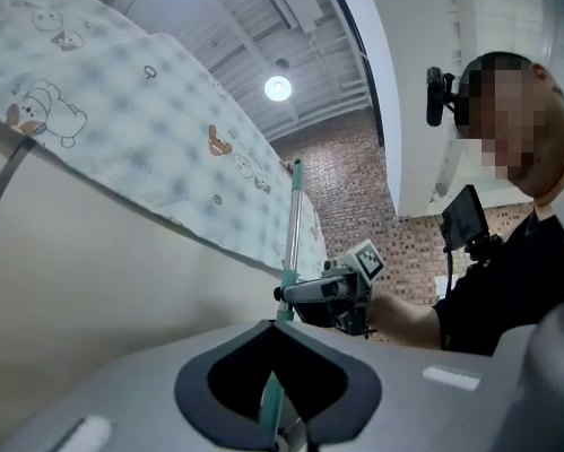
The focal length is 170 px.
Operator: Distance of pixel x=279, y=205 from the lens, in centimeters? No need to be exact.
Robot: It's roughly 55 cm from the lens.
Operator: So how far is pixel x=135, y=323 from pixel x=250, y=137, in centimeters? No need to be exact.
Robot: 50 cm or so.
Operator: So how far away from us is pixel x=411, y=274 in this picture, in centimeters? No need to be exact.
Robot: 184 cm.
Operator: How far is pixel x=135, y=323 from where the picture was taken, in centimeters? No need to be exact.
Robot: Looks like 16 cm.
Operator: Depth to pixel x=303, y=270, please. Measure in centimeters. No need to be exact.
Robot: Depth: 63 cm.
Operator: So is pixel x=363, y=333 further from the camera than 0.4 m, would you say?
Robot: nope
